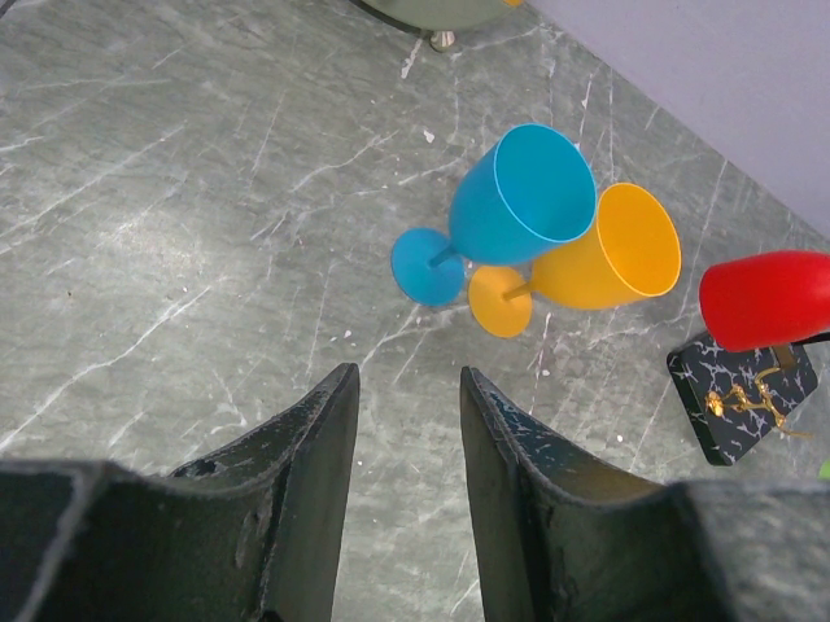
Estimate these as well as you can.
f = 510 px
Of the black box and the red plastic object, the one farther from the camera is the black box.
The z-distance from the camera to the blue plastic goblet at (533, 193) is 37.3 cm.
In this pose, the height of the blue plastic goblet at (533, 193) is 16.4 cm.
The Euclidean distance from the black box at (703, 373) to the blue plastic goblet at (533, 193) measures 35.5 cm.
